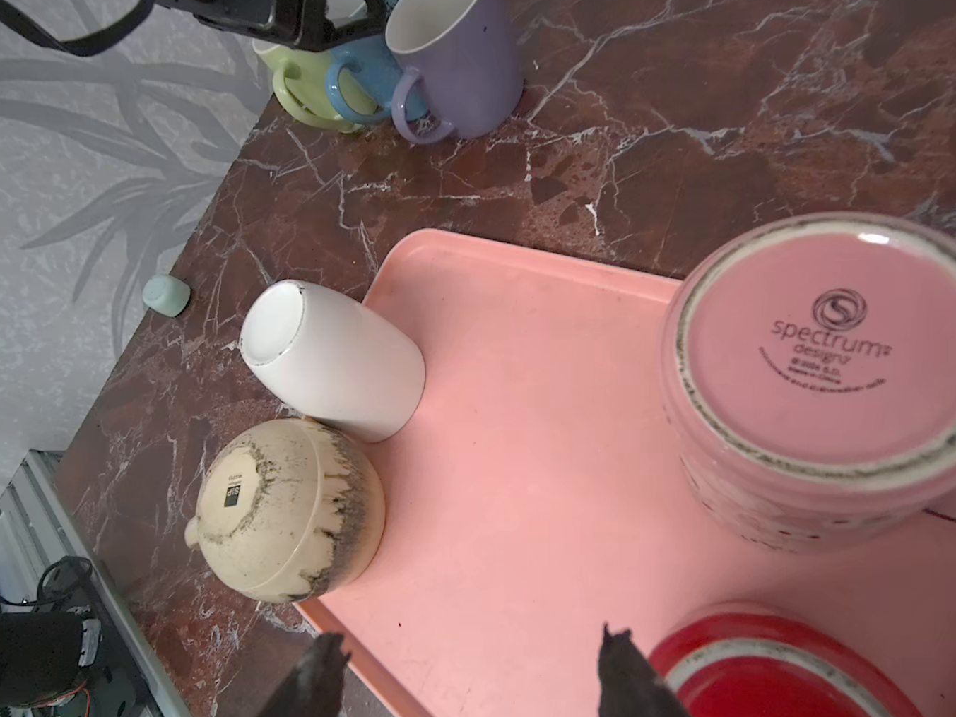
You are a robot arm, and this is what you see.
After turning the printed photo 360 degrees, which side of the patterned pink mug is the white cup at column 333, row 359 on, right or left?
left
Cutting a strip off one side of this photo to lose the patterned pink mug but keep the white cup, which side should I cut, left or right?
right
Making a collage where they overlap and the real depth order is kept, which of the patterned pink mug or the white cup goes in front?
the patterned pink mug
If a robot cleared objects in order of distance from the camera, nearest first, would the white cup be cleared before the patterned pink mug?
no
